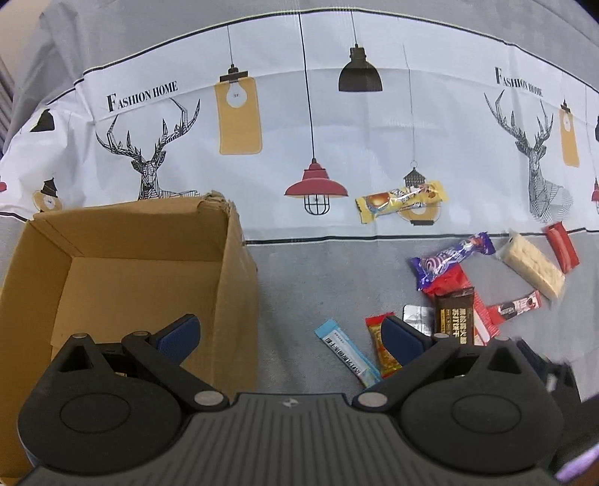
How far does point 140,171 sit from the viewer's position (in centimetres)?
38.0

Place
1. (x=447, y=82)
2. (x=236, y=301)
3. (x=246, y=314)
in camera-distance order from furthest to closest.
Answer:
(x=447, y=82), (x=246, y=314), (x=236, y=301)

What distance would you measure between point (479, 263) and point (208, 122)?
1.339ft

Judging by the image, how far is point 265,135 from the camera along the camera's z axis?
0.348 metres

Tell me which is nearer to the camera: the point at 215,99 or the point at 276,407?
the point at 276,407

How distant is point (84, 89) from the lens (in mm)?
305

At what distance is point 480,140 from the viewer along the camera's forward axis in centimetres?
30.8

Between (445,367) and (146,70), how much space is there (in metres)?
0.466

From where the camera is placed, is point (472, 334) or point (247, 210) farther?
point (247, 210)

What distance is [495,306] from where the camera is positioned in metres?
0.263

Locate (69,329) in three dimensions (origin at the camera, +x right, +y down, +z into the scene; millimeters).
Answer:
(-283, 101, 257)

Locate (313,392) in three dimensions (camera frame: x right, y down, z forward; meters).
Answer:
(0.020, 0.141, 0.248)

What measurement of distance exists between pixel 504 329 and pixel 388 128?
29.1 centimetres

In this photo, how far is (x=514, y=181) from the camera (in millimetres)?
310

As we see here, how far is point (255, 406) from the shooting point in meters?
0.056

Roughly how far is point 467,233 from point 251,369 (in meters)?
0.309

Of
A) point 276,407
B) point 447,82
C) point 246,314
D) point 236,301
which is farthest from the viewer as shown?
point 447,82

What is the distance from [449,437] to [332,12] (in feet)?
1.343

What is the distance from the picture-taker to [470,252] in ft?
0.933

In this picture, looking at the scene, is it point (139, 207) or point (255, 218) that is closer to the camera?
point (139, 207)

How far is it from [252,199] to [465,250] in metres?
0.269

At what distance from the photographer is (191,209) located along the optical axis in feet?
0.697

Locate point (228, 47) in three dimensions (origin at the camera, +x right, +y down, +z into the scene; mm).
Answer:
(-85, -270, 293)
